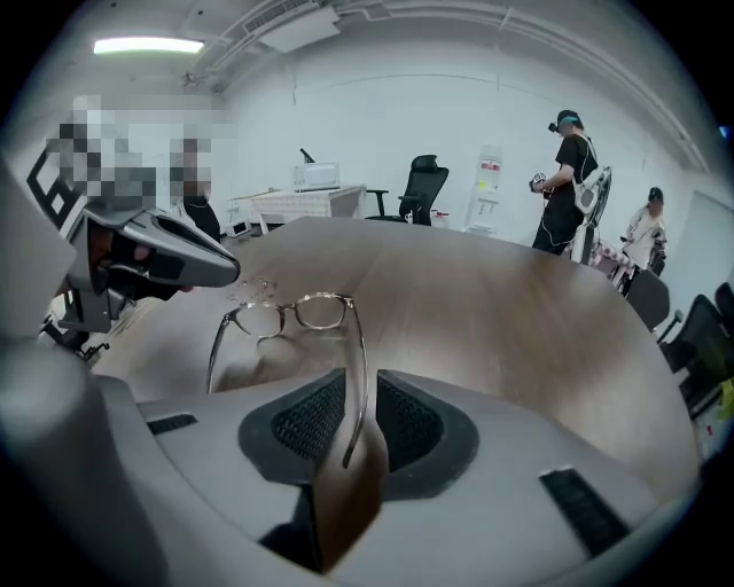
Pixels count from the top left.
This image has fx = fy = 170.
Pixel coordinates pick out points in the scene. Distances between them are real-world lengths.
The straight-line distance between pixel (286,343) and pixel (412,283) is 20.6 cm.
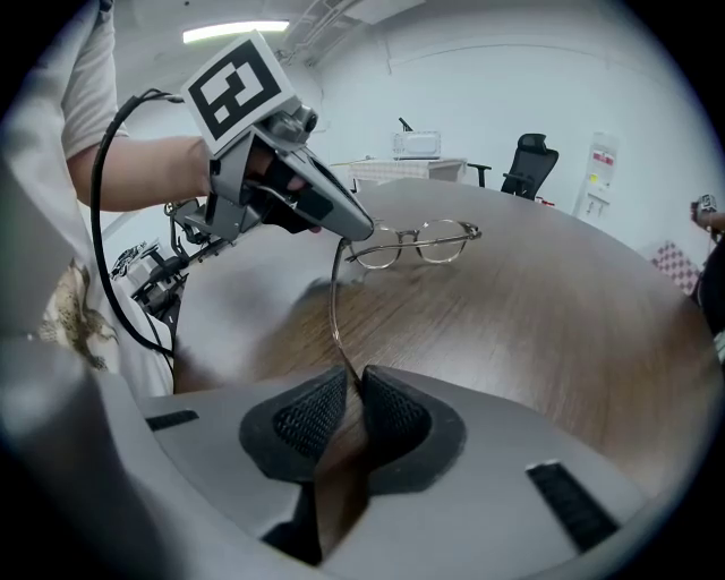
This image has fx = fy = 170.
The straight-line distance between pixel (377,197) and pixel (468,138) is 211.2 cm.
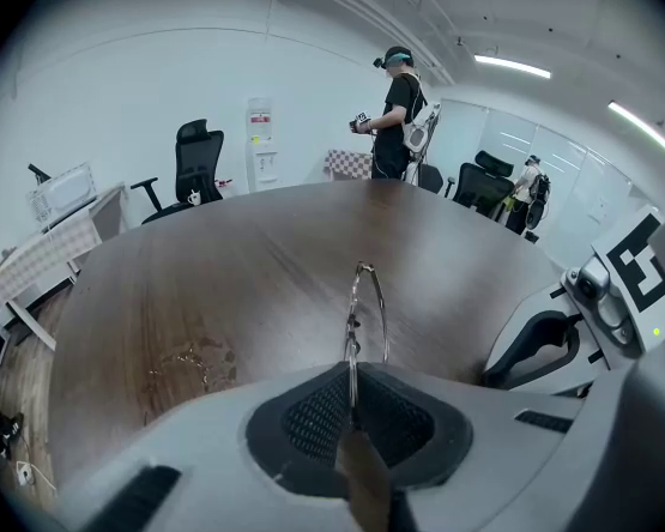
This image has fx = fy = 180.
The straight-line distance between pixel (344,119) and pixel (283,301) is 302.2 cm.
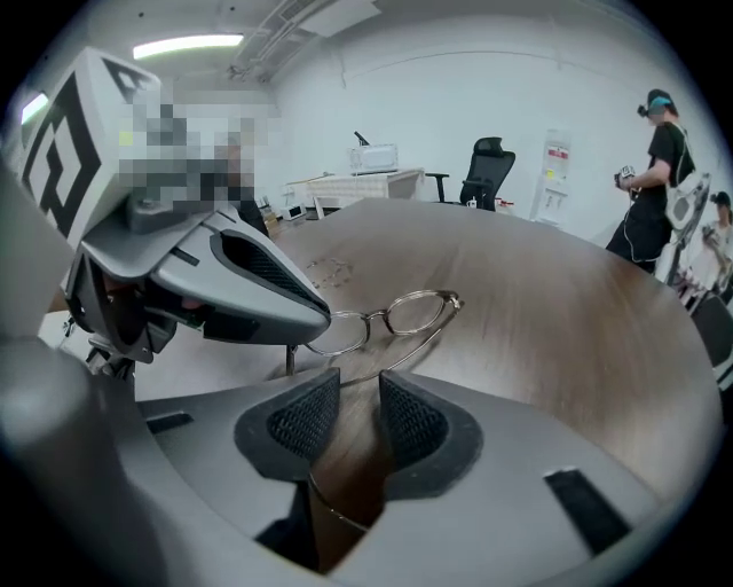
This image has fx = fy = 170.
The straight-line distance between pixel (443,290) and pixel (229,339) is 21.7 cm.
